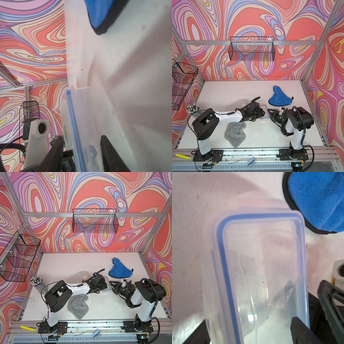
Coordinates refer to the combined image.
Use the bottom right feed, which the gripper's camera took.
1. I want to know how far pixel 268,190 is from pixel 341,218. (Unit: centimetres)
18 centimeters
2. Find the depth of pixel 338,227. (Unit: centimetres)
27 centimeters
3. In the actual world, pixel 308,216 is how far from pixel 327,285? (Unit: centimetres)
11 centimeters
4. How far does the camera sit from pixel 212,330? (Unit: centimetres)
9 centimeters
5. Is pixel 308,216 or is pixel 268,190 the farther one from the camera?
Pixel 308,216
